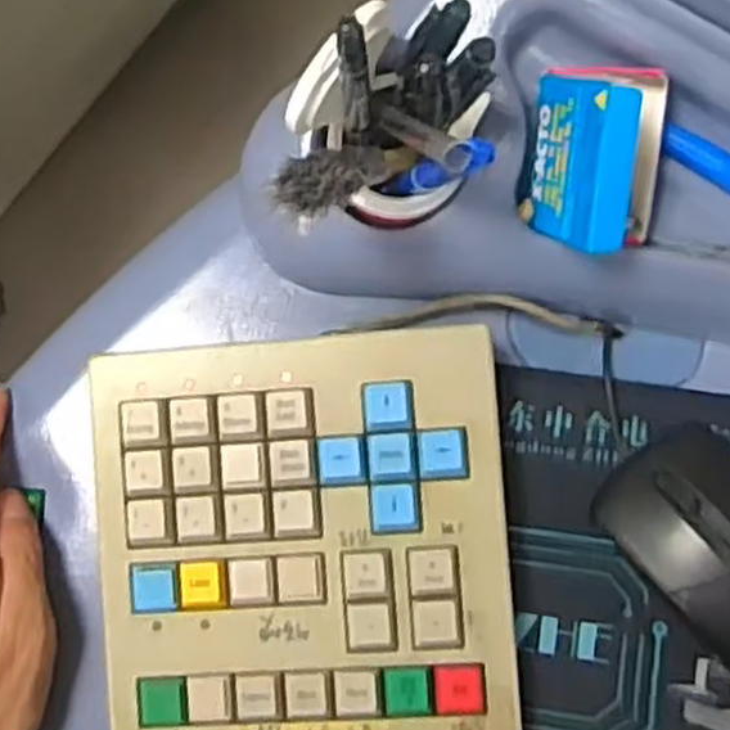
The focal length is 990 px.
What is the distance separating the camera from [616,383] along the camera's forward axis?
40.4cm

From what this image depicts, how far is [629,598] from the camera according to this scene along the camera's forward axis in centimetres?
39.4

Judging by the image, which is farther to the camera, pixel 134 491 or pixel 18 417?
pixel 18 417

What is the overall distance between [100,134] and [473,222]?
89.8 cm

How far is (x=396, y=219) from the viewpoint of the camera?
1.252 feet

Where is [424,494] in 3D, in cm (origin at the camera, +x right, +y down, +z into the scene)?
(2.2, 4.9, 37.5)

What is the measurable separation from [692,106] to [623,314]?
8.6 cm

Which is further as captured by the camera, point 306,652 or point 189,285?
point 189,285

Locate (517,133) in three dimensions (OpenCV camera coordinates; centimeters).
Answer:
(5.5, -8.5, 37.1)

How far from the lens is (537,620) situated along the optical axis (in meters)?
0.394

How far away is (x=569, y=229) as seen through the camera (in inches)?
14.01

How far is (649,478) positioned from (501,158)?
0.132 m

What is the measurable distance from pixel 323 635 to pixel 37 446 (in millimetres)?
148

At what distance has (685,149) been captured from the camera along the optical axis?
1.218ft

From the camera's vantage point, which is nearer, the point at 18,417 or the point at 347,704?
the point at 347,704

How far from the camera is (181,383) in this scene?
1.243 ft

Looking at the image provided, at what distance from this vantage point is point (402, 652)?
0.369 m

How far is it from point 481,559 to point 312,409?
8.4 cm

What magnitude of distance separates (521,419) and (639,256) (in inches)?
3.12

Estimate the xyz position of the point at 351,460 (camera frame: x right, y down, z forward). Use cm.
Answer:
(-0.5, 3.6, 37.3)

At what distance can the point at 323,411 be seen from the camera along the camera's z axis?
37.5cm
